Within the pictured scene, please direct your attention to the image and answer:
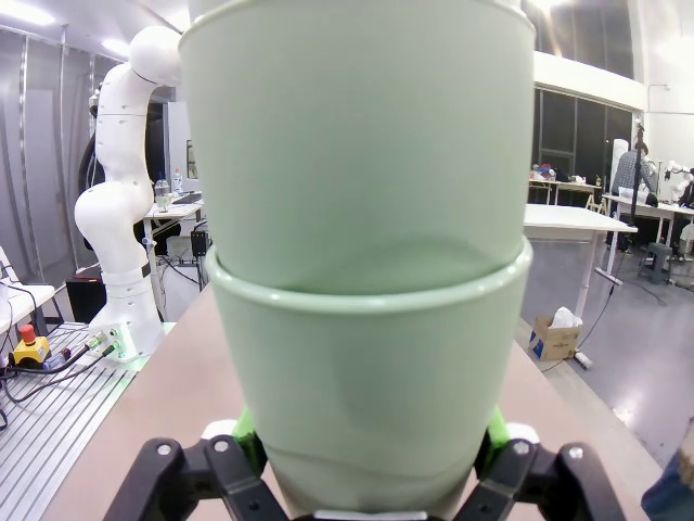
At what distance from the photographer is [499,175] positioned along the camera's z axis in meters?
0.064

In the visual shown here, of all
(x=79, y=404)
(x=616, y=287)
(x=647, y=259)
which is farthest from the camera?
(x=647, y=259)

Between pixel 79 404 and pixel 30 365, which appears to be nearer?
pixel 79 404

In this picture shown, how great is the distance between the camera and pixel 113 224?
0.688 metres

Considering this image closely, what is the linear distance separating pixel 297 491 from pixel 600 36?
22.691 feet

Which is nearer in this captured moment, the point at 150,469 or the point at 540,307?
the point at 150,469

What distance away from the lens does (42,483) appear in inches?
16.44

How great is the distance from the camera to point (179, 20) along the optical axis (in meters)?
3.347

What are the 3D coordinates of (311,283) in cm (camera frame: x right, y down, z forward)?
(-0.6, 0.2, 6.8)

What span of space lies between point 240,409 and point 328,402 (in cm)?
43.2

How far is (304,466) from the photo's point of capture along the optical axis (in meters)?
0.090

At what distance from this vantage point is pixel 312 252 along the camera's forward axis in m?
0.065

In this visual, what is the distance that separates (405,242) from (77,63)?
513.7 cm

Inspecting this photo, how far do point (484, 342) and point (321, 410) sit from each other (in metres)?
0.036

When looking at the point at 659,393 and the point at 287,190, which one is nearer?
the point at 287,190

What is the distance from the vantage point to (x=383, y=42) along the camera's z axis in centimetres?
5.1

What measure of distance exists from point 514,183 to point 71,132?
16.168 ft

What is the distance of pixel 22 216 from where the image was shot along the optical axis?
282.3 centimetres

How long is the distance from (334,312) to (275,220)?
0.018 m

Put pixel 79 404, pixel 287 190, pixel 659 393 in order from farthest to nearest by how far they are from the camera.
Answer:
pixel 659 393 > pixel 79 404 > pixel 287 190

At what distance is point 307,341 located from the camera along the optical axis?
0.070 meters

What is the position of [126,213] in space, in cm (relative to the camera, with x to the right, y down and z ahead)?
(-45.7, -12.8, 71.1)

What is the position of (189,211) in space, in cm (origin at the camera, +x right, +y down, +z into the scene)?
(-100.1, -40.7, 231.1)
